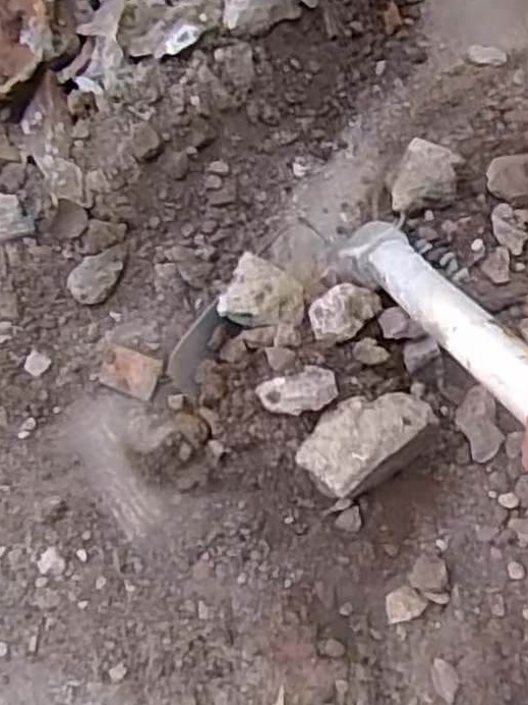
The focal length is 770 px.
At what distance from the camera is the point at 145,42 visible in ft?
2.726

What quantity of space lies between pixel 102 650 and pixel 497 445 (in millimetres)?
432

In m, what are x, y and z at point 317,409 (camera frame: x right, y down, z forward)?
(0.049, 0.051, 0.697)

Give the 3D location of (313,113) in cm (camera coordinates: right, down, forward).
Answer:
(5.6, -26.8, 86.2)

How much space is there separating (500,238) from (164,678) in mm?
549

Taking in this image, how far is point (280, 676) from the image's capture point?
72.7 centimetres

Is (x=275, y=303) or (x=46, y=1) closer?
(x=275, y=303)

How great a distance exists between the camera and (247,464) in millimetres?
751

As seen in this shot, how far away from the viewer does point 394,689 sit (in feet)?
2.384

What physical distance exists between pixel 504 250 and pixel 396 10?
1.069 ft

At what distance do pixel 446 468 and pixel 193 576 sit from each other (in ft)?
0.885

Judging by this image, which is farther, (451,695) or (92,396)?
(92,396)

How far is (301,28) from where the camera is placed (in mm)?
847

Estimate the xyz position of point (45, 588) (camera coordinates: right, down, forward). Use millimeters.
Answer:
(-214, 231, 763)

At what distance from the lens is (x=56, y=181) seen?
0.822 metres

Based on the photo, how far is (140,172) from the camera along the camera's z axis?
80.5 cm

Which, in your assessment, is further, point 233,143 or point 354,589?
point 233,143

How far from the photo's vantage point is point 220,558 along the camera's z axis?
756mm

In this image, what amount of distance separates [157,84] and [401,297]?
1.184ft

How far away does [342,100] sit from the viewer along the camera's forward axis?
87.7 centimetres

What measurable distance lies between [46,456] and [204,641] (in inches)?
9.57
